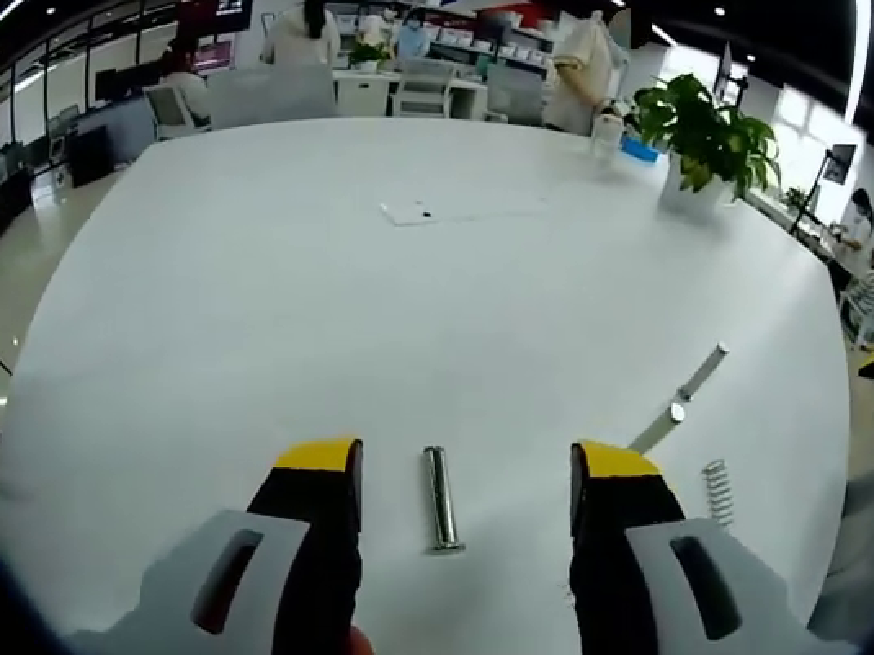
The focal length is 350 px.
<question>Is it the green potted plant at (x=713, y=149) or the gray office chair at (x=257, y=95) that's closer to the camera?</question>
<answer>The green potted plant</answer>
